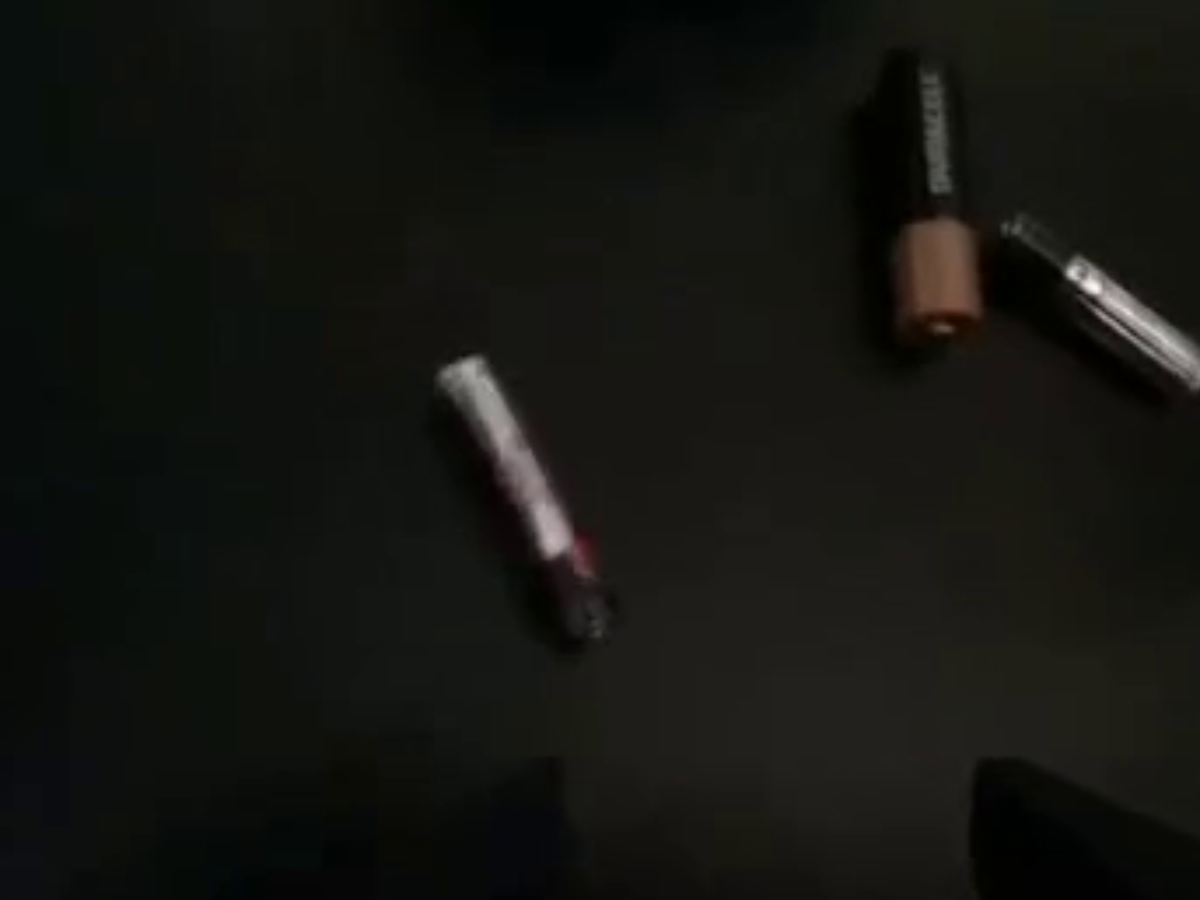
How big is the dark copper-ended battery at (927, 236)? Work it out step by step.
Physical size ≈ 5.1 cm
Opposite edges: (903, 49), (941, 341)
Size in pixels = sqrt((941 - 903)^2 + (341 - 49)^2) = 294 px
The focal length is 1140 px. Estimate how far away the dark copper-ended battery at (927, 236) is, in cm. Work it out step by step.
Distance from the camera = focal length * physical size / size in pixels = 1140 * 5.1 / 294 = 19.8 cm
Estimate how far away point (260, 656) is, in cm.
16.1
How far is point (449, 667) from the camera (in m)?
0.167
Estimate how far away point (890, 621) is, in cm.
18.5
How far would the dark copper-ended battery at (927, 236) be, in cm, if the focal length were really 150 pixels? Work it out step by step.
Distance from the camera = focal length * physical size / size in pixels = 150 * 5.1 / 294 = 2.6 cm
